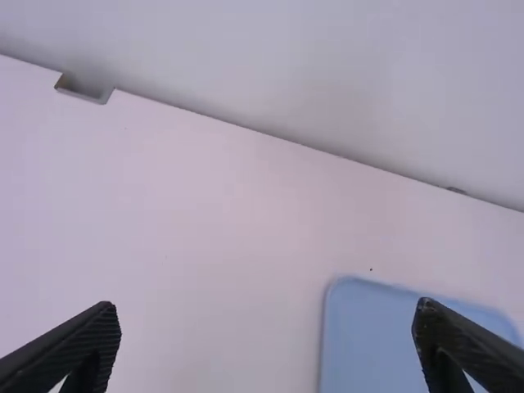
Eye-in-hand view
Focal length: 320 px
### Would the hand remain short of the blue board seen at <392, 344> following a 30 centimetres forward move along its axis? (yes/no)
No.

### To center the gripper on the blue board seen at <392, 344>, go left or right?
Right.

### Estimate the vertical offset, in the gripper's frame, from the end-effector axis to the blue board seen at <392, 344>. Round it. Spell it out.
Twenty-four centimetres down.

